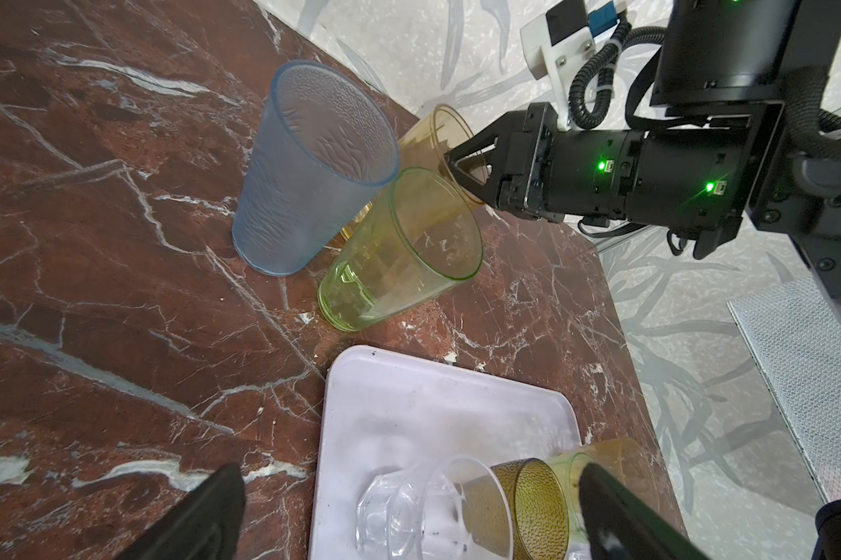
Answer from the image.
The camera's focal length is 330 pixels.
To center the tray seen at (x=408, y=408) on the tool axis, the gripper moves 0.5 cm to the left and 14.8 cm down.
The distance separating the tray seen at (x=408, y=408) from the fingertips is 23.1 cm.
